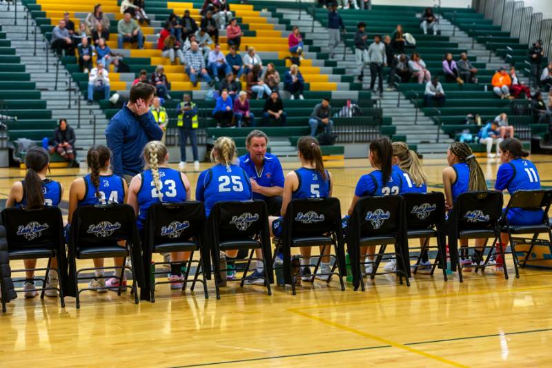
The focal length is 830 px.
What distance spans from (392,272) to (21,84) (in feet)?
57.8

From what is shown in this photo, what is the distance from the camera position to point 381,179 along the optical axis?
741 centimetres

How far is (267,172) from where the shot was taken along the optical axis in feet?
26.4

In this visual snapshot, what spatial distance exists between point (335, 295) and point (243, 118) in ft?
54.0

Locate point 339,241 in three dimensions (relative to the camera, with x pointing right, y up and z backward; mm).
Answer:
(543, -498, -7148)

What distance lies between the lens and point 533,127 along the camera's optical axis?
27000mm

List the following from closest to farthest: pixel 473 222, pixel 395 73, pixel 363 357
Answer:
pixel 363 357 → pixel 473 222 → pixel 395 73

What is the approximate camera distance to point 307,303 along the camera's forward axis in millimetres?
6637

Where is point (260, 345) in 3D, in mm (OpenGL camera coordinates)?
(-100, -1041, -5363)

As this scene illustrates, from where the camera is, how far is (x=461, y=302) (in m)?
6.68

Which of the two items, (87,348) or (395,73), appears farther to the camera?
(395,73)

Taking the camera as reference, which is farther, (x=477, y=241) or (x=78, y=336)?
(x=477, y=241)

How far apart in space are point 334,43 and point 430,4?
7.07 metres

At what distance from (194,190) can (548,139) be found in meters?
15.5

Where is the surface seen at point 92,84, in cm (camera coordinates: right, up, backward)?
(-496, 268, -2244)

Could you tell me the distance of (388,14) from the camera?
3222 cm

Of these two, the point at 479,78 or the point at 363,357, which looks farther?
the point at 479,78

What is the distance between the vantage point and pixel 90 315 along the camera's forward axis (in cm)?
618

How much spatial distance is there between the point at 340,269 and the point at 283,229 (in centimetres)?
63

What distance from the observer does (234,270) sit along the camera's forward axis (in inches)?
291

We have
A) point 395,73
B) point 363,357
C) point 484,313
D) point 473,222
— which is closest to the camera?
point 363,357

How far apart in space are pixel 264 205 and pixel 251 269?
1.11 m

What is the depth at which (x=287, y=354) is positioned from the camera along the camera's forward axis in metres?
5.16
